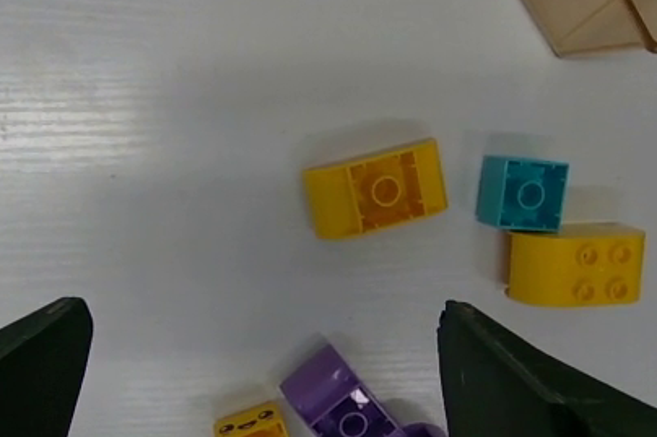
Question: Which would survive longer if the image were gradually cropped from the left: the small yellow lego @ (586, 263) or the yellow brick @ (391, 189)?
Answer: the small yellow lego

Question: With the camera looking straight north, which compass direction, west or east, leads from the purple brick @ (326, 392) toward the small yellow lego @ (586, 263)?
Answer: east

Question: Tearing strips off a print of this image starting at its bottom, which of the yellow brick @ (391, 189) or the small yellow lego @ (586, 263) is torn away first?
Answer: the small yellow lego

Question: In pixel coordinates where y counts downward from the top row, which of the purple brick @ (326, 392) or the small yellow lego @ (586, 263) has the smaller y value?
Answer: the small yellow lego

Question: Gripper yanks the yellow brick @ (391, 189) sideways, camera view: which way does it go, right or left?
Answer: left

